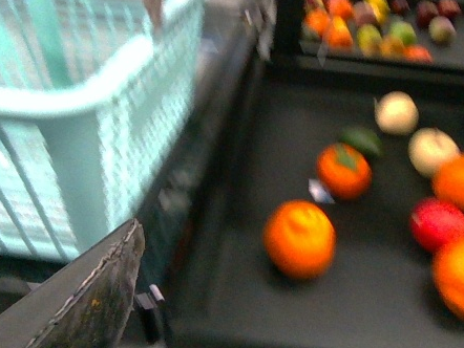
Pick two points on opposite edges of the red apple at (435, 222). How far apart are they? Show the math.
Real size ≈ 7.6 cm
Edge pixels: (412, 233), (460, 211)
Size in the image = √((460 - 412)² + (233 - 211)²) = 53 px
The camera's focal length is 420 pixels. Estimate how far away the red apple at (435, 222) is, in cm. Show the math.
Depth = focal length × real size / size in the image = 420 × 7.6 / 53 = 60.2 cm
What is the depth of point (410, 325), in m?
0.522
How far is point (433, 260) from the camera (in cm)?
61.3
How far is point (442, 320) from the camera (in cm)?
52.9
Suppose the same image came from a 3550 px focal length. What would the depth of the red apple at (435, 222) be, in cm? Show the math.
Depth = focal length × real size / size in the image = 3550 × 7.6 / 53 = 509.1 cm
